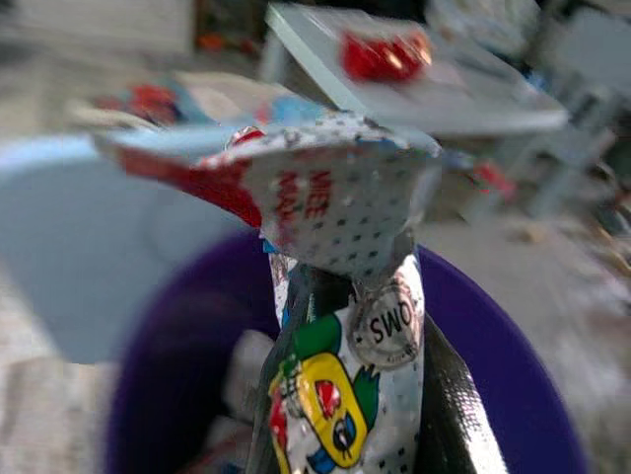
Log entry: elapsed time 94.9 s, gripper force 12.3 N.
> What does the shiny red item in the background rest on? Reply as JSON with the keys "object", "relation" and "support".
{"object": "shiny red item", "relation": "on", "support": "pale table"}
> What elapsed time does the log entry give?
94.9 s
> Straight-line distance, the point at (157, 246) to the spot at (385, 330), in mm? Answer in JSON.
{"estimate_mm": 273}
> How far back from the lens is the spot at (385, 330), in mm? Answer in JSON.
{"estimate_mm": 62}
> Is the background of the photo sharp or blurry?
Blurry
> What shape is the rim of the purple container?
Round
